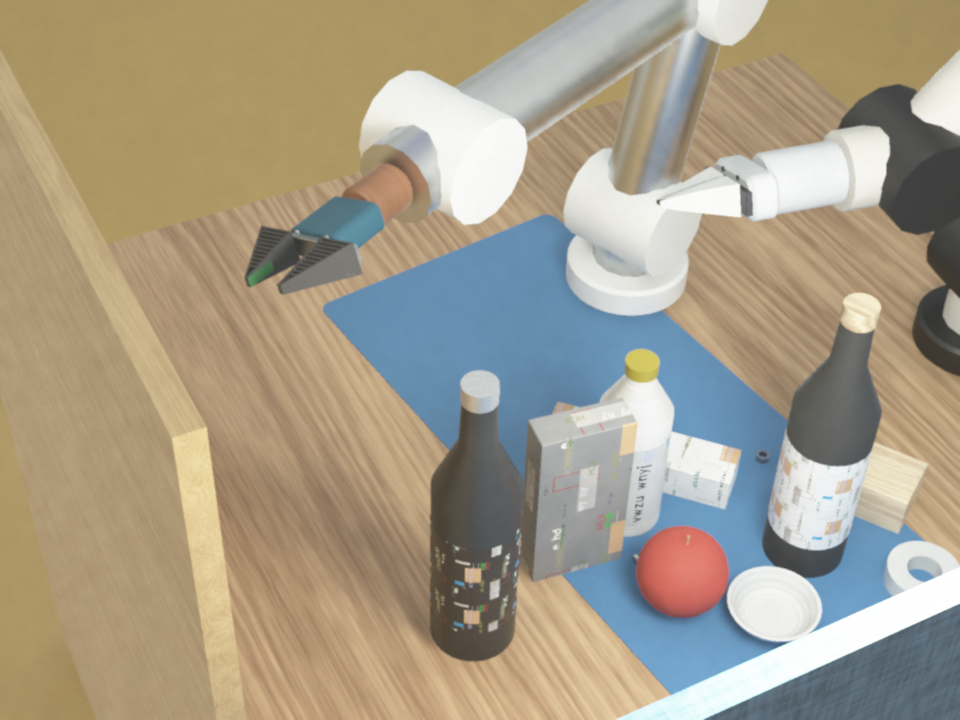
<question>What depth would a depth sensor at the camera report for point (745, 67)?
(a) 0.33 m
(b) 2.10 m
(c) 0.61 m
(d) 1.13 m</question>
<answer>b</answer>
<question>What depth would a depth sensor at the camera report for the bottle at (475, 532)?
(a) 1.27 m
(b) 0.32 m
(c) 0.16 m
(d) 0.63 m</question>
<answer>a</answer>
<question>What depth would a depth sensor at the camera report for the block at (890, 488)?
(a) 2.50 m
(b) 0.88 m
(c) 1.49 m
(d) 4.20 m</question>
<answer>c</answer>
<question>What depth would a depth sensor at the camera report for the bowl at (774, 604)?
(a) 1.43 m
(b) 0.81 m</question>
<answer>a</answer>
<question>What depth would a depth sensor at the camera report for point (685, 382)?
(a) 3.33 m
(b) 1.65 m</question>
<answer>b</answer>
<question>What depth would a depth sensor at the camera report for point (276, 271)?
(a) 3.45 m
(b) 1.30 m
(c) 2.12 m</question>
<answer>b</answer>
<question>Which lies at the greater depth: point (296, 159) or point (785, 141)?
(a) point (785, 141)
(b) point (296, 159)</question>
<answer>b</answer>
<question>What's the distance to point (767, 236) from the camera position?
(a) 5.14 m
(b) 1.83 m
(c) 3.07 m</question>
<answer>b</answer>
